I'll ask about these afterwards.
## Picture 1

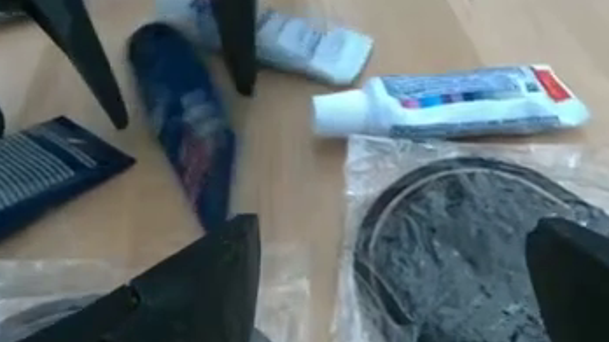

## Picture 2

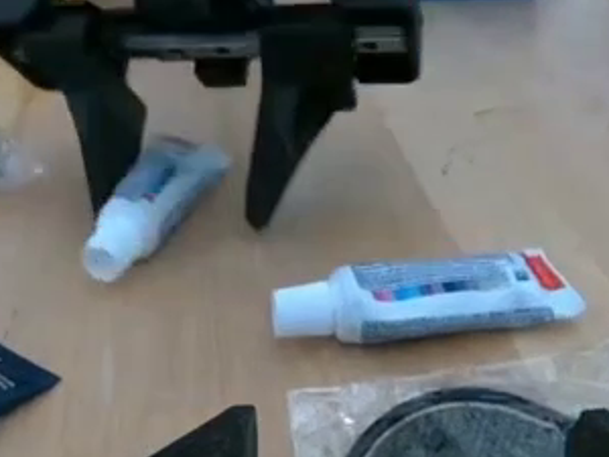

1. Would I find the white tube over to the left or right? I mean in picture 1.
right
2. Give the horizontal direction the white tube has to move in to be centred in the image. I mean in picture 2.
right
